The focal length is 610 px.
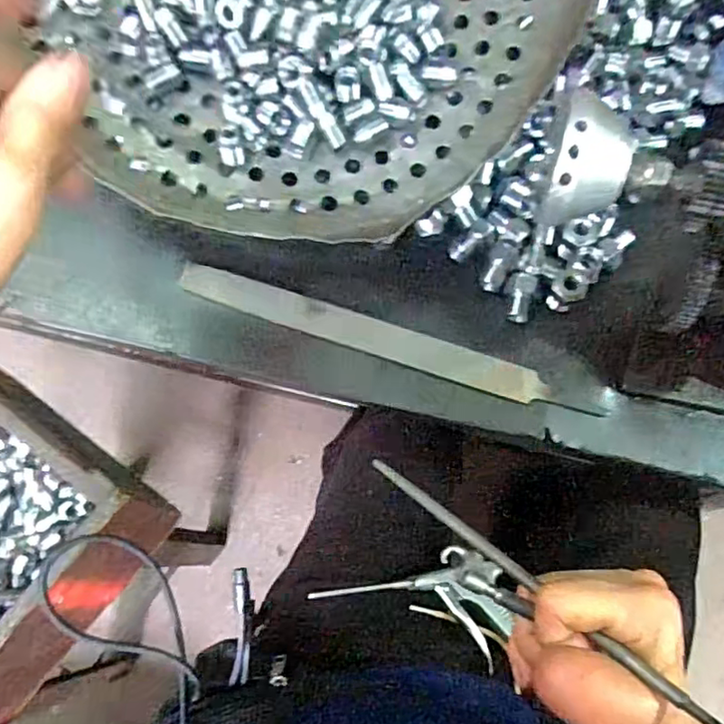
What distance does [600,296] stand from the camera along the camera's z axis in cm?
43.4

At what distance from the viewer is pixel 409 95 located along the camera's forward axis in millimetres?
420

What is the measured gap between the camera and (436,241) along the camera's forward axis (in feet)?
1.447

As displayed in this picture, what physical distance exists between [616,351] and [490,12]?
23.4 centimetres

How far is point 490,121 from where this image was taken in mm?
421

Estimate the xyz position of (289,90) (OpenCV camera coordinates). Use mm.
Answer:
(-41, -157, 417)

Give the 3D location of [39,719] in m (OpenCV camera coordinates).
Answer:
(-0.470, 0.524, 0.838)

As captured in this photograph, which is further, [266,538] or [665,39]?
[266,538]

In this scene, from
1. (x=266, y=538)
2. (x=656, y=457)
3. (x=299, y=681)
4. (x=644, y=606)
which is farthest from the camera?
(x=266, y=538)

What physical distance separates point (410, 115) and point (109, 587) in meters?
0.445

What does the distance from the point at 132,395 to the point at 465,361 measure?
0.741m

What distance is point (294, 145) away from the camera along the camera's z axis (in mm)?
418

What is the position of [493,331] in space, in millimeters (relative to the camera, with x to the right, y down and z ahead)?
(94, -16, 435)

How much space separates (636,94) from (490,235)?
15.5cm

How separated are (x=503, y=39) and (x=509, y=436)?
254 mm

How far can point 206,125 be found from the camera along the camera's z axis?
1.421 ft

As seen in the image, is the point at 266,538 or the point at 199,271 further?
the point at 266,538

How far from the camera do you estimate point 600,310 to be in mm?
433

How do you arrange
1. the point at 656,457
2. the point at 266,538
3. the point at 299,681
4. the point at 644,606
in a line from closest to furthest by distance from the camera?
the point at 644,606
the point at 656,457
the point at 299,681
the point at 266,538

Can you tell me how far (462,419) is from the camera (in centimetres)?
42.6

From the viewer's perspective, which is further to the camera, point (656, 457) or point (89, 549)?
point (89, 549)

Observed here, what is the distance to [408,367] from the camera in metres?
0.433

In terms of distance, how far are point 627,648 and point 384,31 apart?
1.257 ft
